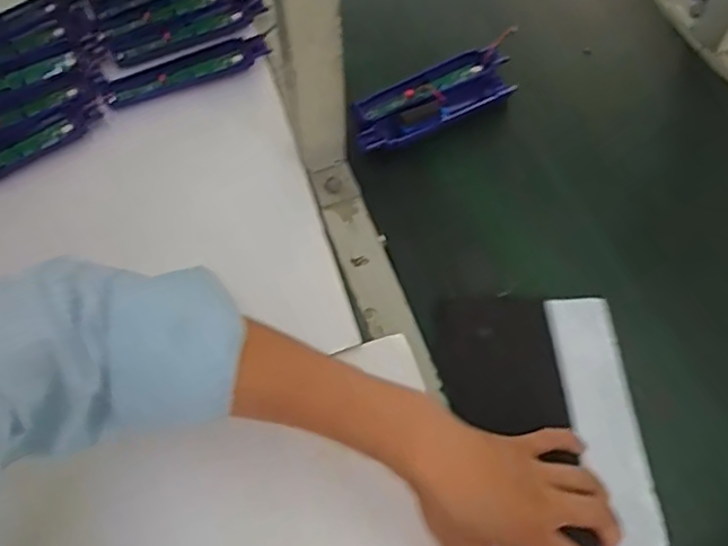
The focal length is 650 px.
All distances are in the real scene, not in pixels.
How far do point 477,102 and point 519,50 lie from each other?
0.299 feet

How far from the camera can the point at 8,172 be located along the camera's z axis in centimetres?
58.1

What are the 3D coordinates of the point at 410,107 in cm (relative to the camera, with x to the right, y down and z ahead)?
(4.5, -16.3, 63.2)

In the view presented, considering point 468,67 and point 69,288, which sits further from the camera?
point 468,67

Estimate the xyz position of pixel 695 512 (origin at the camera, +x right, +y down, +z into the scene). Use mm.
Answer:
(242, 175, 482)

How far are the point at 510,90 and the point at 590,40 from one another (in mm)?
133

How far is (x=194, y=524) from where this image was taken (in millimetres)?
503

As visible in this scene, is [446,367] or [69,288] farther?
[446,367]

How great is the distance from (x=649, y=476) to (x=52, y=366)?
16.31 inches

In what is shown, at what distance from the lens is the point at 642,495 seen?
0.48m

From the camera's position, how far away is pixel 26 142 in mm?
587

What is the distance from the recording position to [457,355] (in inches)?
20.42

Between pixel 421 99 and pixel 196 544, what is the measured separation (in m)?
0.44

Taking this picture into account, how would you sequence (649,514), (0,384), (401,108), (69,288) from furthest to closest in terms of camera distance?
(401,108) → (649,514) → (69,288) → (0,384)

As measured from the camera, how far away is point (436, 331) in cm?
52.6

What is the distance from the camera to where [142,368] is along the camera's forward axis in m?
0.38

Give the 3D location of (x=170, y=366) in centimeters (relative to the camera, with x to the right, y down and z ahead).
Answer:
(-11.4, 5.5, 38.3)

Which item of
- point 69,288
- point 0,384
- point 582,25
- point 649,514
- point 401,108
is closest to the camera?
point 0,384

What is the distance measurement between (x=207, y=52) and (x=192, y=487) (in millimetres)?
418

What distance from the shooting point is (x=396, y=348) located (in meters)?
0.52

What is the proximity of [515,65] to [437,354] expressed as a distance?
332 millimetres

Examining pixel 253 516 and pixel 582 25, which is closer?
pixel 253 516

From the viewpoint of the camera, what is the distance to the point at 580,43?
2.301 ft
